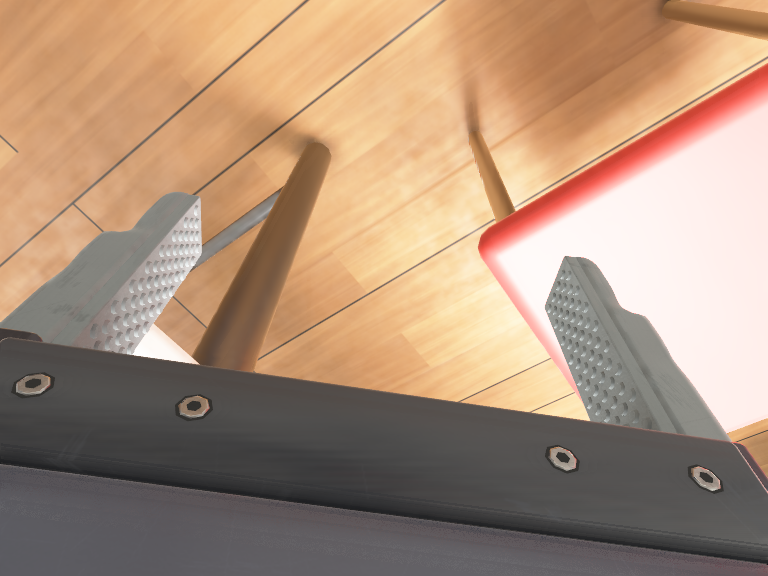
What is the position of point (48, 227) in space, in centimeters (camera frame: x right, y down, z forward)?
(-70.8, -12.8, 111.0)

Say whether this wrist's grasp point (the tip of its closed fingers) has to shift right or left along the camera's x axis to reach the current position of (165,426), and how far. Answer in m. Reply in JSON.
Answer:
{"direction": "left", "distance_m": 0.027}

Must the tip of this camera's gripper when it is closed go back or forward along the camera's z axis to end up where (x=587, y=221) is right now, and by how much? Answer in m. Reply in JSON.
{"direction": "forward", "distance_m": 0.379}

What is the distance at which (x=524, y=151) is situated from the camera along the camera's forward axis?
989mm

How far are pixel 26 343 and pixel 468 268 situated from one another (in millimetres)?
1078

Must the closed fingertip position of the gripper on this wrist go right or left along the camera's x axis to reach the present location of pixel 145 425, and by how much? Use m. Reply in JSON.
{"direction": "left", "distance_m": 0.029}

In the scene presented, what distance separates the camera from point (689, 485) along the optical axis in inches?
2.84

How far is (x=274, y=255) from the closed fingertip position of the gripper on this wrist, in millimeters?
464

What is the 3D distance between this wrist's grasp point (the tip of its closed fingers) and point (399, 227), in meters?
0.93

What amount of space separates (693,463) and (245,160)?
3.375 ft

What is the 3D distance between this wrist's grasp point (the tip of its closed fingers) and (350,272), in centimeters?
98.1

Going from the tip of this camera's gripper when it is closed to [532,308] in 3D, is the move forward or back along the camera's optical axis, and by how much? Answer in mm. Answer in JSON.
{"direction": "forward", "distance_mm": 440}

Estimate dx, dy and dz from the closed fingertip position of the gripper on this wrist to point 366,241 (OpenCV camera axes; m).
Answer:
(-0.036, -0.087, 0.937)

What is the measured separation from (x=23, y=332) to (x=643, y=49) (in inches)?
40.57

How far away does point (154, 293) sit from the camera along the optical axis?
0.13 m

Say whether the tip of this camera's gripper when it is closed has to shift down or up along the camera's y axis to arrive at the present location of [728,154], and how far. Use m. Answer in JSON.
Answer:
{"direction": "up", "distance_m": 0.117}

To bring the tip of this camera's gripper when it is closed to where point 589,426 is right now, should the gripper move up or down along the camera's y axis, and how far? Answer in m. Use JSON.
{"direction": "down", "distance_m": 0.031}

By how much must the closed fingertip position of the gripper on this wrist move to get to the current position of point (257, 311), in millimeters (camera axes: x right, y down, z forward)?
(-124, 34, 356)

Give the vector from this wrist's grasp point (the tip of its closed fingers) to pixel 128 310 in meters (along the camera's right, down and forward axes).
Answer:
(-0.056, 0.016, -0.047)

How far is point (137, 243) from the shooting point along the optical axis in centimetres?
12.5
